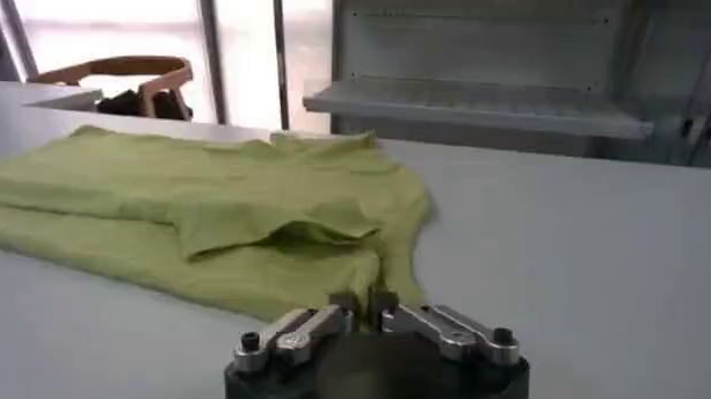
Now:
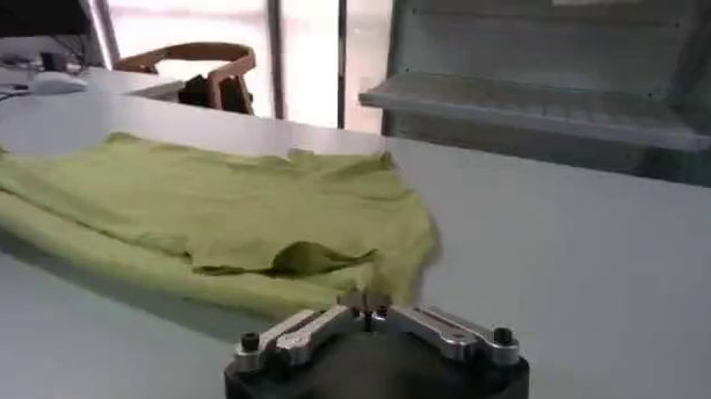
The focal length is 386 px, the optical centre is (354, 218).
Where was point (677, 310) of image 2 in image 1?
[689, 300]
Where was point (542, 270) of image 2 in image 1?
[526, 267]
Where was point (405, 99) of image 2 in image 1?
[353, 101]
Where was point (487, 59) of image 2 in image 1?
[432, 60]
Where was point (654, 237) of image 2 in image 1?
[637, 219]
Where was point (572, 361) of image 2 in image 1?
[588, 382]
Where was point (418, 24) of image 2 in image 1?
[359, 28]
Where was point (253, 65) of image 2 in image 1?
[189, 77]
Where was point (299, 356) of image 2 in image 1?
on the gripper
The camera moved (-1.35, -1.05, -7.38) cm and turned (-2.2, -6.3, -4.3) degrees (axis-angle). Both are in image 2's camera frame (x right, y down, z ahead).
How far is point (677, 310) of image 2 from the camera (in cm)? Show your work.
Same point in image 1: (689, 300)
Lens distortion: small
Without the rotation = (689, 300) rotated by (2.2, 6.3, 4.3) degrees = (760, 322)
Shift in x = 760 - 677 = 83 px
Pixels from centre = 760 - 354 = 406 px
Depth = (focal length · move right - pixels from centre · move ahead) / shift = (386 · (-1.35) - 406 · (-7.38)) / 83 = (-521.1 - (-2996.28)) / 83 = 2475.18 / 83 = 29.8 cm
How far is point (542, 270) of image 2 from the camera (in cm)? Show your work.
Same point in image 1: (526, 267)
Lens distortion: small
Without the rotation = (526, 267) rotated by (2.2, 6.3, 4.3) degrees = (575, 269)
Shift in x = 575 - 542 = 33 px
Pixels from centre = 575 - 354 = 221 px
Depth = (focal length · move right - pixels from centre · move ahead) / shift = (386 · (-1.35) - 221 · (-7.38)) / 33 = (-521.1 - (-1630.98)) / 33 = 1109.88 / 33 = 33.6 cm
